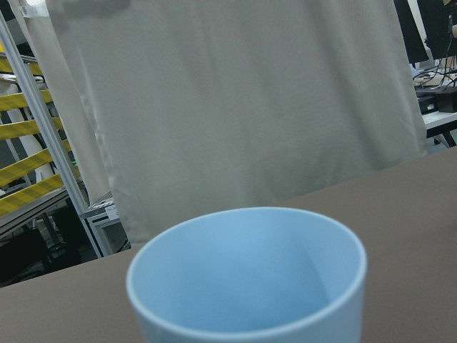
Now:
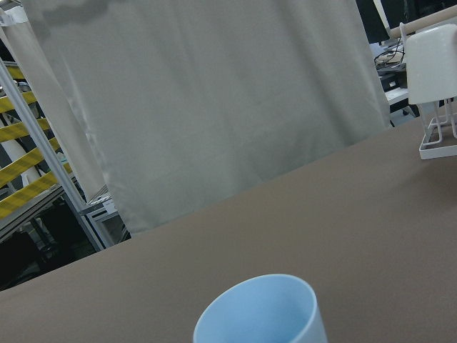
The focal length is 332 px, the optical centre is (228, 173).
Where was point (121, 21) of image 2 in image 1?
[142, 18]
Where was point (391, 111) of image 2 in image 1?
[428, 136]
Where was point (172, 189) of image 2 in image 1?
[179, 200]
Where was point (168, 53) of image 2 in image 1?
[188, 55]
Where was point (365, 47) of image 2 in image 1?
[403, 63]
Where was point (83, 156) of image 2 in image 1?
[93, 157]
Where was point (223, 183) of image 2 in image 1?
[234, 198]
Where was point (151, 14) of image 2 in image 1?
[174, 13]
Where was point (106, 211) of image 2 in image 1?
[107, 217]
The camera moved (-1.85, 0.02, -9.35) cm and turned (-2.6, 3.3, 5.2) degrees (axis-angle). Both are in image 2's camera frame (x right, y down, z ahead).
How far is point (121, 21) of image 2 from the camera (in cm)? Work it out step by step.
Same point in image 1: (142, 18)
Lens distortion: small
Corrected for the turn = (142, 18) rotated by (2.6, -3.3, -5.2) degrees = (104, 6)
Shift in x = 104 - 121 = -17 px
Pixels from centre = 104 - 228 = -124 px
Depth = (focal length * move right - pixels from centre * move ahead) / shift = (332 * (-1.85) - (-124) * (-9.35)) / (-17) = (-614.2 - 1159.4) / (-17) = -1773.6 / (-17) = 104.3 cm
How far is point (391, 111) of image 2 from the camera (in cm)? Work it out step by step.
Same point in image 1: (428, 136)
Lens distortion: small
Corrected for the turn = (428, 136) rotated by (2.6, -3.3, -5.2) degrees = (399, 105)
Shift in x = 399 - 391 = 8 px, too small to triangulate
Depth by eye ≈ 124.6 cm
